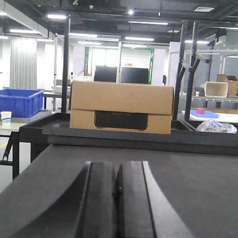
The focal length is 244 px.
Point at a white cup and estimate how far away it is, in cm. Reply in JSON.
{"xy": [6, 116], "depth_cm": 164.5}
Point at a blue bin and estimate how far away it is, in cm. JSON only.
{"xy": [14, 102], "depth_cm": 172.4}
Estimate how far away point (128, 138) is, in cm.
114.3
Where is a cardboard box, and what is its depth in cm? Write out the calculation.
Position in the image: (121, 106)
Edges: (71, 104), (171, 110)
Size in pixels = √((171 - 71)² + (110 - 104)²) = 100 px
Physical size ≈ 45.2 cm
Depth = focal length · physical size / size in pixels = 244 · 45.2 / 100 = 110.3 cm
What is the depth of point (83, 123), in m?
1.14
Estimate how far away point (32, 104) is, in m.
1.79
